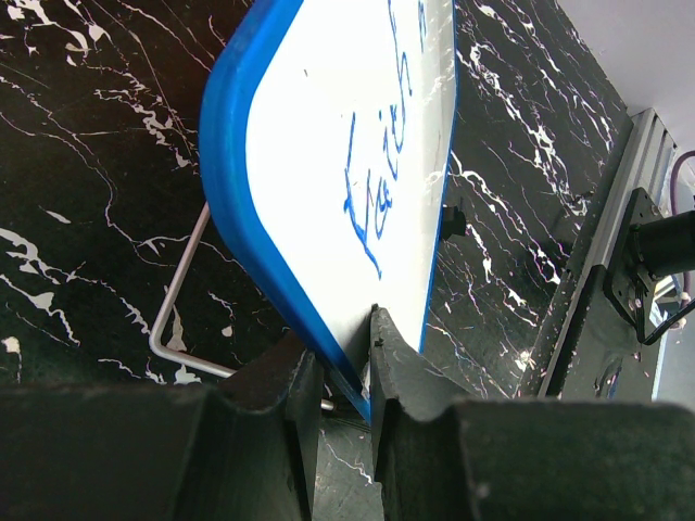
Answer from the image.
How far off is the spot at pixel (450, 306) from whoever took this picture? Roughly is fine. 12 inches
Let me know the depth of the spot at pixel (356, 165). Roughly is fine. 5 inches
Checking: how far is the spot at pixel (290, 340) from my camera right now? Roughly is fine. 4 inches
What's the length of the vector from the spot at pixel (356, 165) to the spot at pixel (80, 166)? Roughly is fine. 6 inches
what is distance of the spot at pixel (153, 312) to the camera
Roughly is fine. 8 inches
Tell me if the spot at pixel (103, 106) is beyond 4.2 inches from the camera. yes
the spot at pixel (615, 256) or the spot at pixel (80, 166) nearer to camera the spot at pixel (80, 166)
